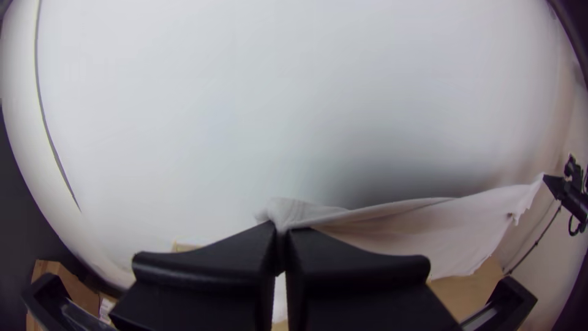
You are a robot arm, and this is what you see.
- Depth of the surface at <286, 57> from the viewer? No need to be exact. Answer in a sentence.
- The surface at <286, 57> is at a depth of 11 in.
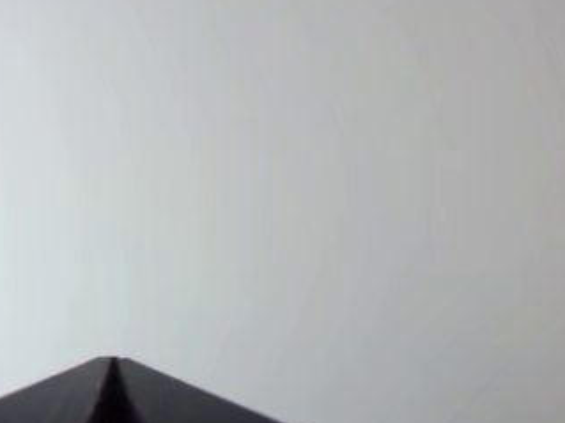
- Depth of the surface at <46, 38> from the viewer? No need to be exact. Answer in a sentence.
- The surface at <46, 38> is at a depth of 27 in.
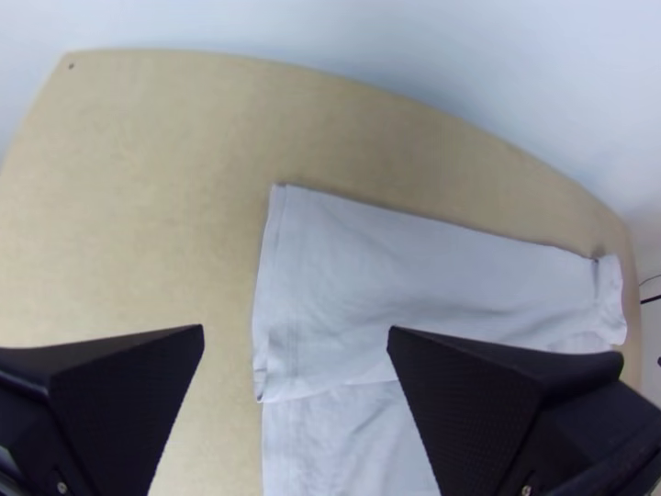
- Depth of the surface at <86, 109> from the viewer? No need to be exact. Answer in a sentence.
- The surface at <86, 109> is at a depth of 8 in.
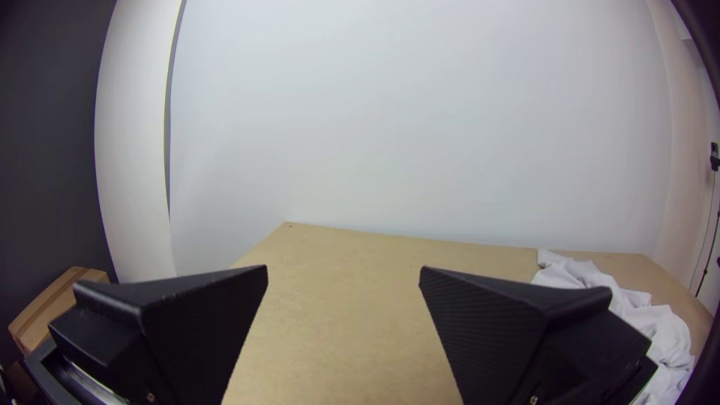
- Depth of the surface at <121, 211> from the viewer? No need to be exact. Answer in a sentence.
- The surface at <121, 211> is at a depth of 30 in.
